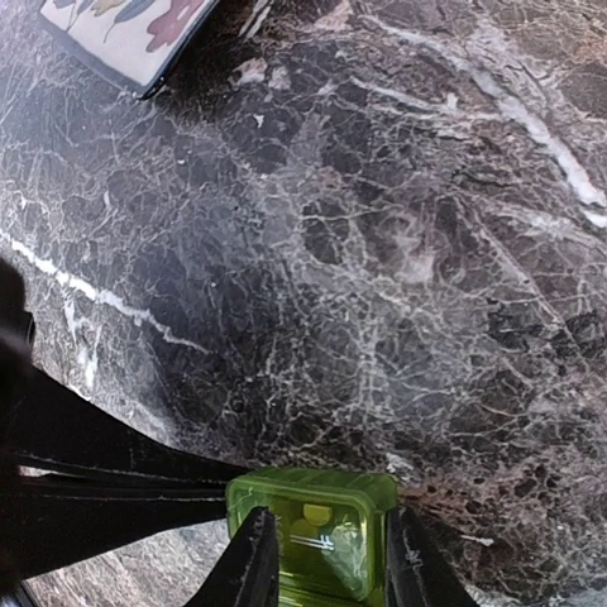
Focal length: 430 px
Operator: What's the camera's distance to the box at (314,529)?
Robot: 8.6 centimetres
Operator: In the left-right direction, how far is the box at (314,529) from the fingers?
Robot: 0.4 centimetres left
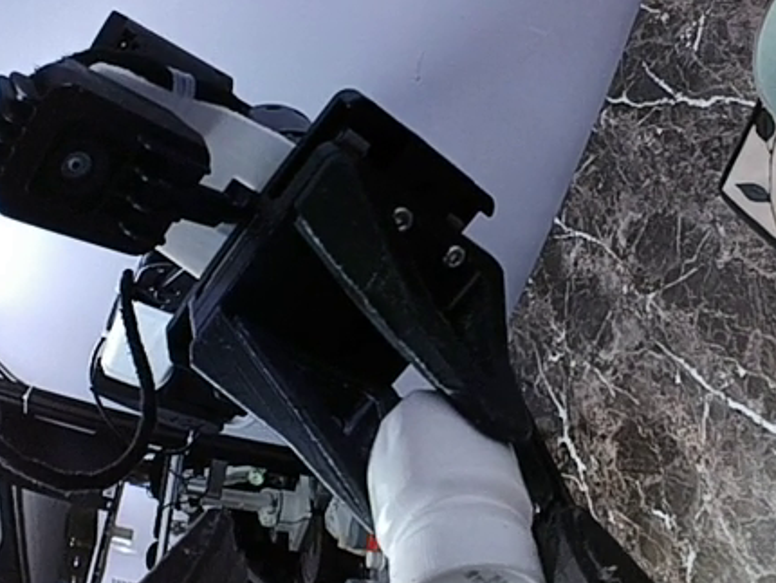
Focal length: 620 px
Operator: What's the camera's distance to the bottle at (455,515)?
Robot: 9.5 centimetres
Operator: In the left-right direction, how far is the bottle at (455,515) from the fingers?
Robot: 1.0 centimetres right
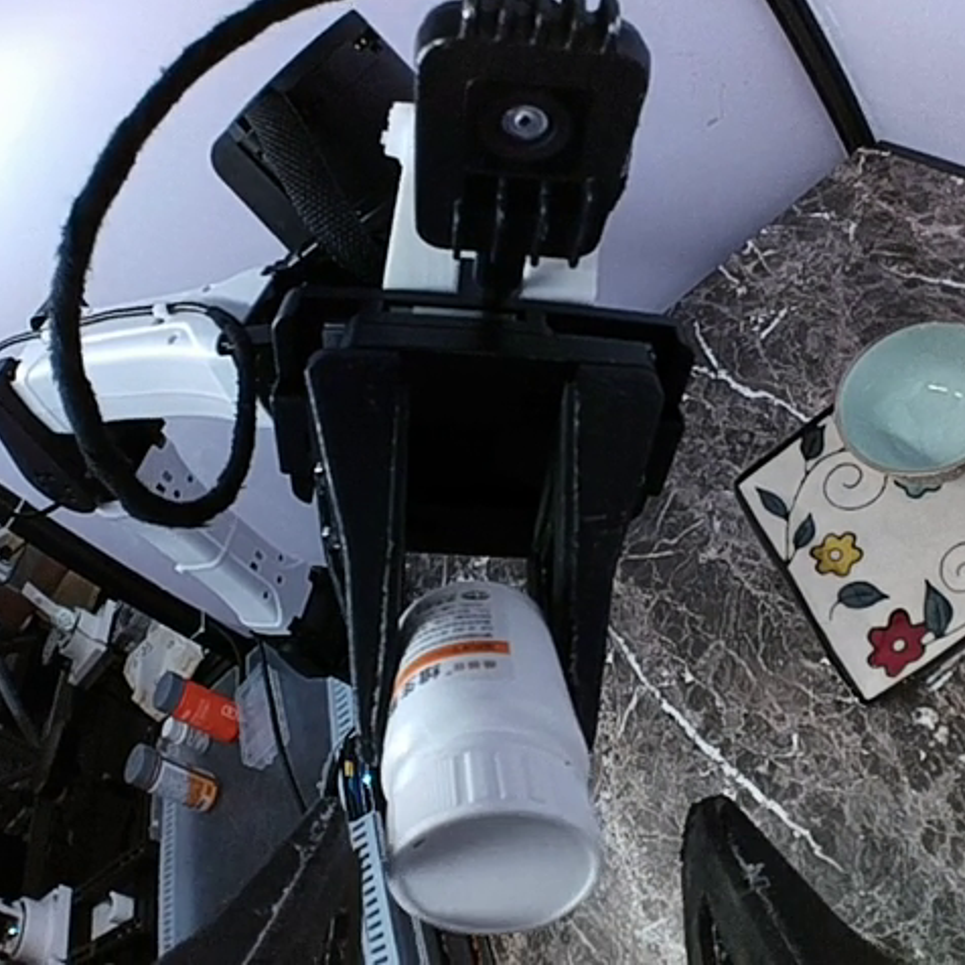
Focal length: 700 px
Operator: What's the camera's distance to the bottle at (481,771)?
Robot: 8.3 centimetres
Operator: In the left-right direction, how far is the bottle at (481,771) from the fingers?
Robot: 0.5 centimetres left
